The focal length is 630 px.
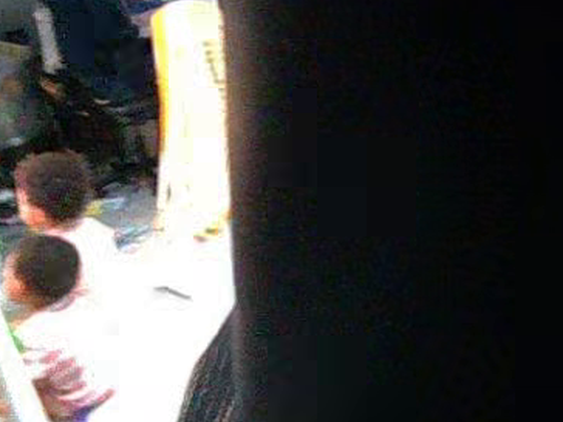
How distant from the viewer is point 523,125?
58 millimetres

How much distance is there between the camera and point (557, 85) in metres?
0.057

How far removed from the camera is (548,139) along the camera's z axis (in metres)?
0.058

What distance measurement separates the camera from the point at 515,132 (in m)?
0.058

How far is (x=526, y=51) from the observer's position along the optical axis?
0.185ft

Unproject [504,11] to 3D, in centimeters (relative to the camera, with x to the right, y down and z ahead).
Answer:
(2.0, -1.8, 5.6)

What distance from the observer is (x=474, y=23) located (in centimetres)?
5.6

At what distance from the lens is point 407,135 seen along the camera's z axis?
0.197 feet

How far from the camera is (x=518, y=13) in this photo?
0.056 metres

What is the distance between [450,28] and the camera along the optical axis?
0.186 ft
